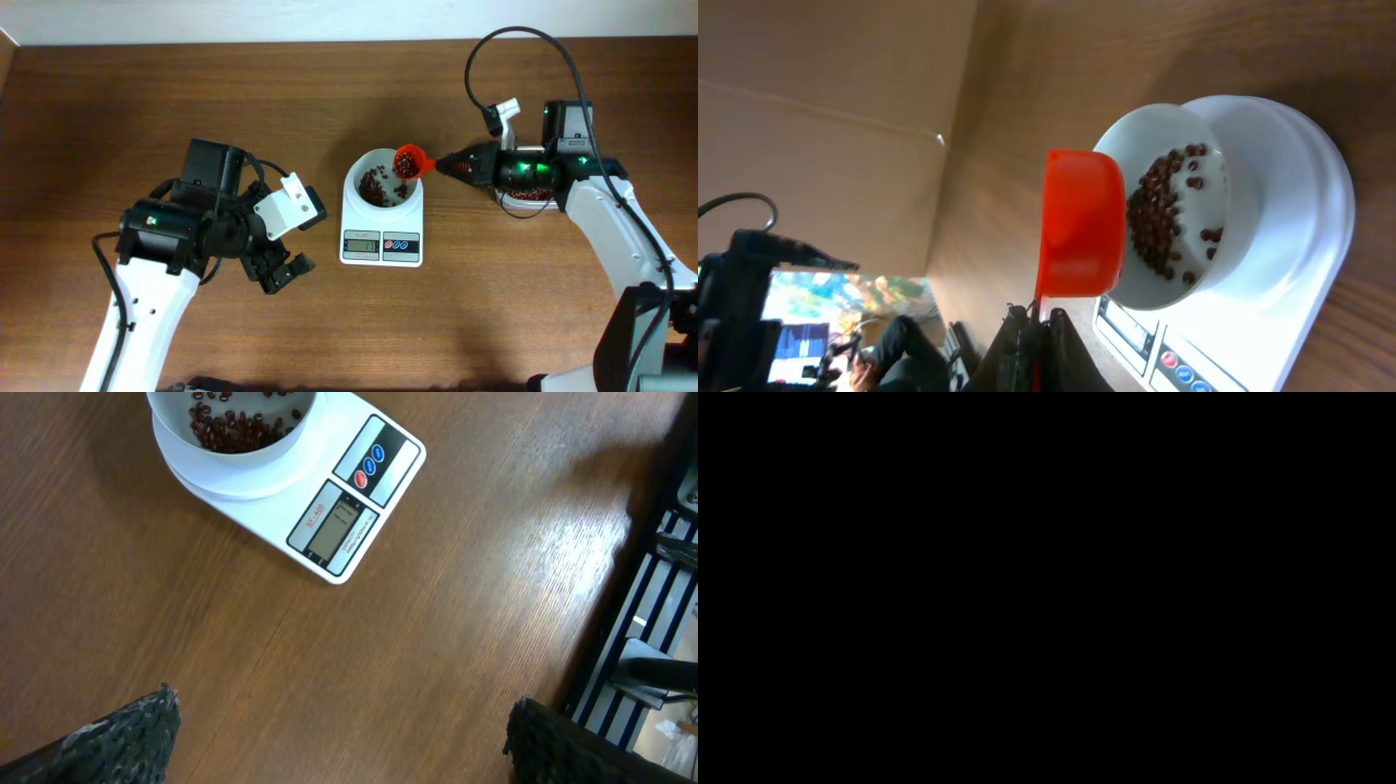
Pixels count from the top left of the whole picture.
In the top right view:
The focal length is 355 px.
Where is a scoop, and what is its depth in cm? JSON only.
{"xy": [1080, 223], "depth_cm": 9.8}
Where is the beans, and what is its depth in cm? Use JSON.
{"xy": [1161, 218], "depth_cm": 24.1}
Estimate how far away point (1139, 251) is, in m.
0.249
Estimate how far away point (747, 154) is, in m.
0.761
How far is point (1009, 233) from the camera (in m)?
0.558
